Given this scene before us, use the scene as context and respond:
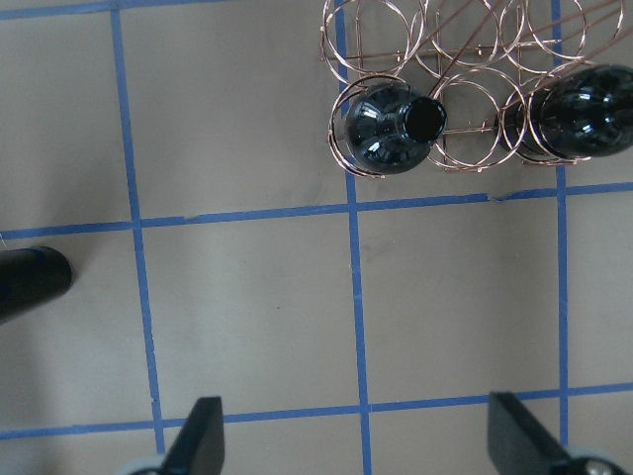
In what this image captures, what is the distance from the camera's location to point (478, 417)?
1.804 feet

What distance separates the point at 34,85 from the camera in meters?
0.506

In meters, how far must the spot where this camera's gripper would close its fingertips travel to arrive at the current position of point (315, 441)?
0.434

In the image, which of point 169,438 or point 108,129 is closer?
point 108,129

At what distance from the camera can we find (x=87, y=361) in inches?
21.24

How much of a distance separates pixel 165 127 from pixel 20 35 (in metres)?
0.186

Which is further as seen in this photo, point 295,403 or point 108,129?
point 295,403

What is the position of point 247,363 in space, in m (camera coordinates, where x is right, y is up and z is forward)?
(-0.083, -0.148, 0.541)

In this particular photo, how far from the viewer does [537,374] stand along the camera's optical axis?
1.790ft

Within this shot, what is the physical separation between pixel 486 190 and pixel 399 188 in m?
0.099

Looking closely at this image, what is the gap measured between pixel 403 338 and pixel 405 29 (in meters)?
0.349

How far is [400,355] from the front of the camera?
0.541 m

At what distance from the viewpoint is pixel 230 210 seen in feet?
1.714

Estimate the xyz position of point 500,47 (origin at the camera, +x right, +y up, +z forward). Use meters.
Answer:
(0.198, 0.207, 0.499)

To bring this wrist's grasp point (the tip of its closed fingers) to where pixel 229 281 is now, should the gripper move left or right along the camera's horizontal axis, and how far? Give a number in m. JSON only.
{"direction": "left", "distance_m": 0.114}

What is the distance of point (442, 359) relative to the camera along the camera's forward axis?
1.779 ft

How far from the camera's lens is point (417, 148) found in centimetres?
33.5

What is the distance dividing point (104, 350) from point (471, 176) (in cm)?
47.0

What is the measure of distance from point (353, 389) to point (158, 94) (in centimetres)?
40.4

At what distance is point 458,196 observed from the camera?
52.3 cm

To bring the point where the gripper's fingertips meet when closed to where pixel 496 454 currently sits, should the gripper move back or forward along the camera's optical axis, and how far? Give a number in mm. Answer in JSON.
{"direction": "back", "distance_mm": 19}

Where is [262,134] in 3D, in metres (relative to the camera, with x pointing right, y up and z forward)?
(-0.062, 0.116, 0.514)

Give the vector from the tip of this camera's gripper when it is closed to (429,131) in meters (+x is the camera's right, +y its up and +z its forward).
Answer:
(0.052, 0.118, 0.103)

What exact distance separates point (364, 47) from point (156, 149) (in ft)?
0.842
